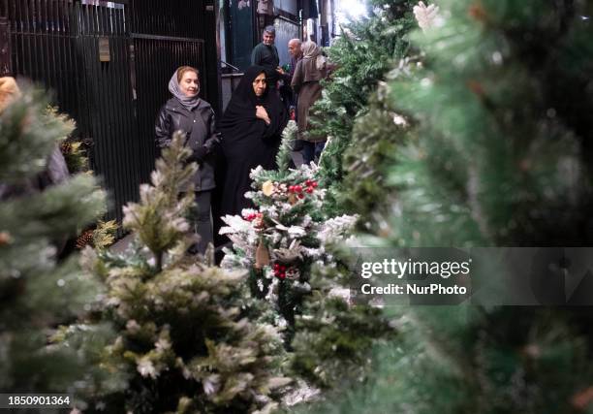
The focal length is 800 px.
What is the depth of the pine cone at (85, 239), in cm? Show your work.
Edges: (93, 230), (76, 248)
True size: about 16.7 cm
Size in the image = sqrt((93 - 76)^2 + (248 - 230)^2) = 25 px
Depth = focal length * true size / size in the image = 800 * 16.7 / 25 = 534.4 cm
